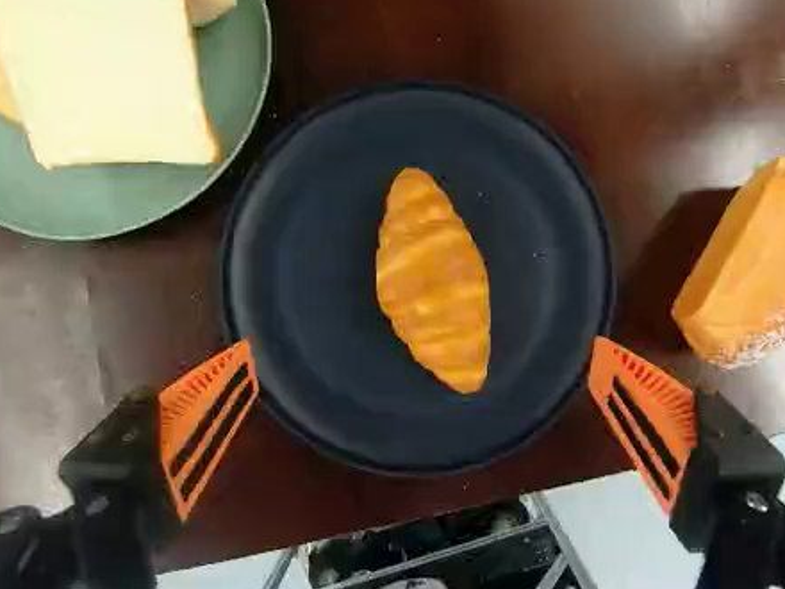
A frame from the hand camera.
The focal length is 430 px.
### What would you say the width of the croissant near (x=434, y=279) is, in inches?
2.7

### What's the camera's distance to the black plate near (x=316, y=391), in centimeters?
28.0

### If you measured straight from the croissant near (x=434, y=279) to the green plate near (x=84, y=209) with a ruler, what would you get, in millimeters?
251

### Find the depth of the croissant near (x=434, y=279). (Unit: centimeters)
24.6

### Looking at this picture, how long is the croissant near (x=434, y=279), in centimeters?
12.2

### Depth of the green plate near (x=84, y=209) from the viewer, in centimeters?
29.3

